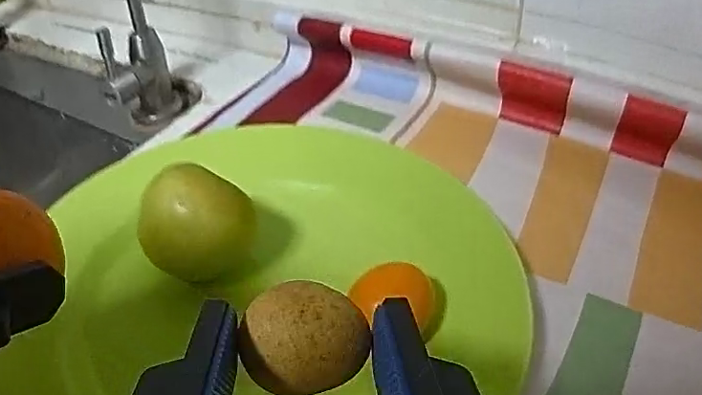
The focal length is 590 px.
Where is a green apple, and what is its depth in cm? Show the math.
Location: (197, 226)
Edge pixels: (142, 196), (245, 254)
Size in the image = √((245 - 142)² + (254 - 196)²) = 118 px
Real size ≈ 4.9 cm
Distance from the camera = focal length × real size / size in the image = 590 × 4.9 / 118 = 24.5 cm
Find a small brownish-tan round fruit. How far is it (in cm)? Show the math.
Location: (303, 338)
Edge pixels: (284, 282), (321, 392)
Size in the image = √((321 - 284)² + (392 - 282)²) = 116 px
Real size ≈ 2.4 cm
Distance from the camera = focal length × real size / size in the image = 590 × 2.4 / 116 = 12.2 cm
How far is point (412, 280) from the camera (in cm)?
20.7
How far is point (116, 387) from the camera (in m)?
0.20
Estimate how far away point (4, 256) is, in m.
0.15
